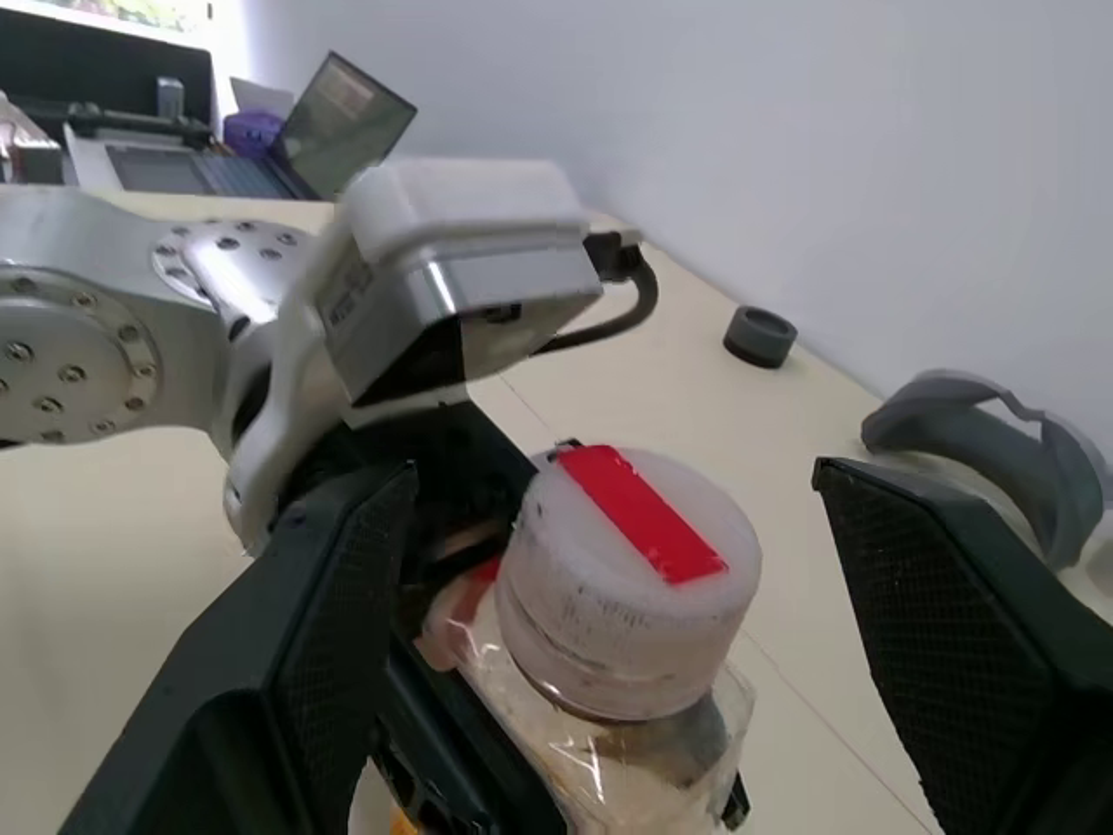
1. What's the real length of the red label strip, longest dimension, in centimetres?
2.9cm
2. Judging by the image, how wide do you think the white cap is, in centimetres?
3.6cm
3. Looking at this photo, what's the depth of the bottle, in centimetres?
9.7cm
